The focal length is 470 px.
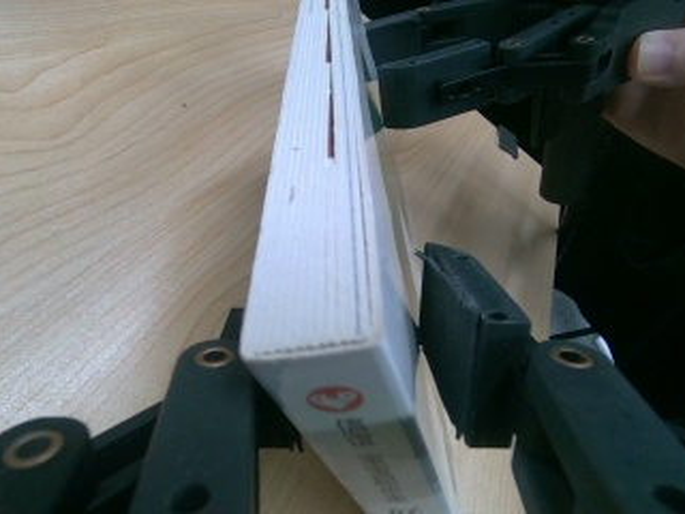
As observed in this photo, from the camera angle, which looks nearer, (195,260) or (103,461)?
(103,461)

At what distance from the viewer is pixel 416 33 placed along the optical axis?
0.213 meters

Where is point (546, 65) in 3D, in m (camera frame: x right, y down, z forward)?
(0.070, -0.066, 0.163)

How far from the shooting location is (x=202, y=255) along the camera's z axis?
16.8 centimetres

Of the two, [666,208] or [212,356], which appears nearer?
[212,356]

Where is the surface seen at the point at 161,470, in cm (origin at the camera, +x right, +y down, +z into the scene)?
(-2.0, 2.3, 4.9)

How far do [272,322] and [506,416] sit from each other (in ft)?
0.136

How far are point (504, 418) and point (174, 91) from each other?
0.668 feet

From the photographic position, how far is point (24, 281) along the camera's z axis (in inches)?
4.99

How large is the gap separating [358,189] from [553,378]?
0.041 m

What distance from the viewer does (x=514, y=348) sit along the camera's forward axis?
7.2 centimetres

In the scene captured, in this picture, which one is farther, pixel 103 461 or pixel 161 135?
pixel 161 135

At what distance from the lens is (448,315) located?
0.085m

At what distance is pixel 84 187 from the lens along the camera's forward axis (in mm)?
157

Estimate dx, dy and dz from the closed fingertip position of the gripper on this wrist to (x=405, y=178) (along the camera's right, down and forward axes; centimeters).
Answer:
(3.6, -5.6, 17.9)

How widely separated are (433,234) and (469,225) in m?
0.044

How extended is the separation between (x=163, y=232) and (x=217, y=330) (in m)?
0.042

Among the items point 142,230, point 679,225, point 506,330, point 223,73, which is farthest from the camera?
point 679,225

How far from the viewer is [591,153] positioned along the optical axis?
9.27 inches

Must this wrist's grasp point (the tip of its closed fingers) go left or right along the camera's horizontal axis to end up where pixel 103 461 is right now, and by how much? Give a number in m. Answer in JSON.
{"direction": "left", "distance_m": 0.034}

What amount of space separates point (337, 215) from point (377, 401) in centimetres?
3.0

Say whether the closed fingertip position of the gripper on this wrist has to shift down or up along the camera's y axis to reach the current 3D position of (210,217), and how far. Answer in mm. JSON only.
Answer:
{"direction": "up", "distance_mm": 23}

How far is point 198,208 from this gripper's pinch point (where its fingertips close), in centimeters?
9.3

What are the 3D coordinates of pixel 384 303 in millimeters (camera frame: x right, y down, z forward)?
(6, 6, 65)

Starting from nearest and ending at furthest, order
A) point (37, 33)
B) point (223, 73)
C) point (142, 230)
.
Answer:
point (142, 230) → point (37, 33) → point (223, 73)

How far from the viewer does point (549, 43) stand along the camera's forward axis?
169 millimetres

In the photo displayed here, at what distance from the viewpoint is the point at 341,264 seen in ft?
0.227
